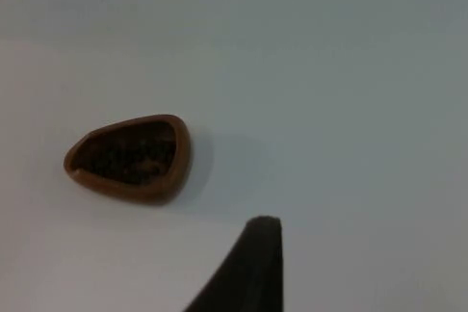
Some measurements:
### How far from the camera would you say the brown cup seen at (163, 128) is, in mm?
The depth of the brown cup seen at (163, 128) is 466 mm.

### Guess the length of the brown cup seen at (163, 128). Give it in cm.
The longest side of the brown cup seen at (163, 128) is approximately 9.7 cm.

